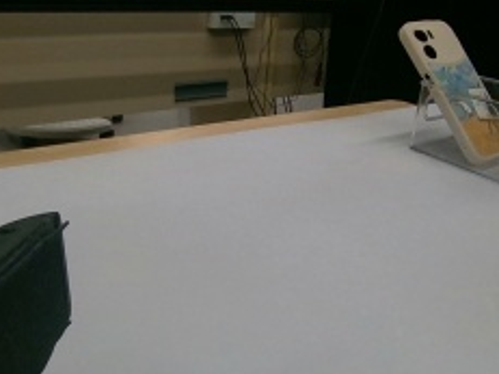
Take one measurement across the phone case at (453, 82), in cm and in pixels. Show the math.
True size ≈ 17.1 cm
Edges: (419, 21), (496, 159)
Size in the image = √((496 − 419)² + (159 − 21)²) = 158 px
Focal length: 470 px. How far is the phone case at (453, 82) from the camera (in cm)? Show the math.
Distance from the camera = focal length × true size / size in the image = 470 × 17.1 / 158 = 50.9 cm
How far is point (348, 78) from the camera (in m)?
1.57
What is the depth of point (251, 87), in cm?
177.8
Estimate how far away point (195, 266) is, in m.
0.29
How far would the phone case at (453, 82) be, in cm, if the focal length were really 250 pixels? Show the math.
Distance from the camera = focal length × true size / size in the image = 250 × 17.1 / 158 = 27.1 cm
